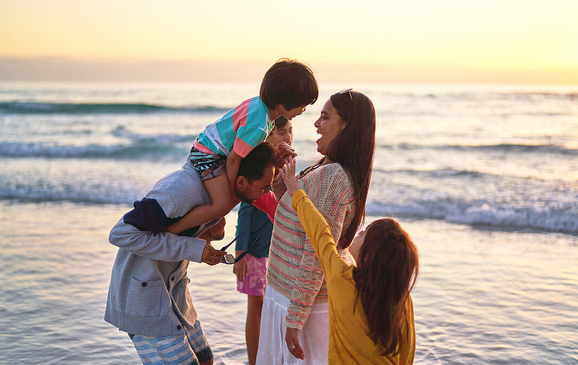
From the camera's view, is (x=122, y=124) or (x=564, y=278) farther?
(x=122, y=124)

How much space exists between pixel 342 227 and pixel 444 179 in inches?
356

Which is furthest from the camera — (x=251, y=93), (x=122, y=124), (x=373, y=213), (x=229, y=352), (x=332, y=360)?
(x=251, y=93)

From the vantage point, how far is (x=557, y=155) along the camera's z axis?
528 inches

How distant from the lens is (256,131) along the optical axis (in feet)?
7.00

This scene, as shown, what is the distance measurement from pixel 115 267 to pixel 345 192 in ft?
3.42

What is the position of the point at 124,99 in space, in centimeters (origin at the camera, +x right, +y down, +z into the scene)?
(-841, -421, 2501)

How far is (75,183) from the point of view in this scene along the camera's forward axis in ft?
31.9

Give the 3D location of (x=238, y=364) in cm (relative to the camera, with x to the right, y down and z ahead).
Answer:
(-37, 133, 359)

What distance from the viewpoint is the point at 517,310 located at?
445 cm

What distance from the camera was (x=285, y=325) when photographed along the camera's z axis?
7.05 feet

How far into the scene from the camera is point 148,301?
6.74ft

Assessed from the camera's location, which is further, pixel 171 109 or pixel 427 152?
pixel 171 109

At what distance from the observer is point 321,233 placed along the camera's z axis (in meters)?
1.95

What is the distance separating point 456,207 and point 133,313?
23.4ft

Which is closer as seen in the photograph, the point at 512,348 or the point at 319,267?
the point at 319,267

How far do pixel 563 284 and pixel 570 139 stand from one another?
12220mm

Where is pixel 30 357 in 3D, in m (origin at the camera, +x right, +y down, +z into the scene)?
(-1.86, 1.26, 3.54)

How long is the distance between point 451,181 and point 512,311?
632 centimetres

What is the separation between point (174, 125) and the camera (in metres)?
19.2

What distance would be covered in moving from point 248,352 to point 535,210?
6.35 meters

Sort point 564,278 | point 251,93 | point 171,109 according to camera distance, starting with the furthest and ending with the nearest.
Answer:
point 251,93
point 171,109
point 564,278

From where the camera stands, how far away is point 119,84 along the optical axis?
121 feet
